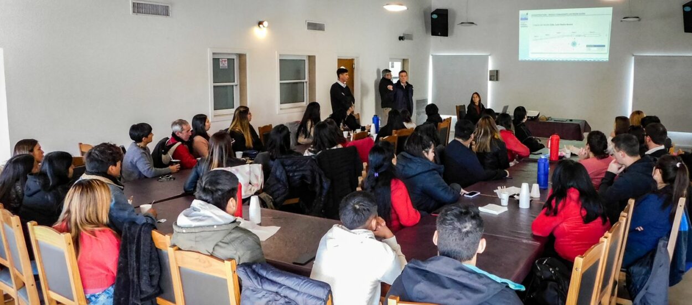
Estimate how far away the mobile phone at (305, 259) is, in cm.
285.0
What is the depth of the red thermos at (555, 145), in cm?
563.7
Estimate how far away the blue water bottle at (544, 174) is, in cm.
440.6
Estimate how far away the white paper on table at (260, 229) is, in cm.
334.0
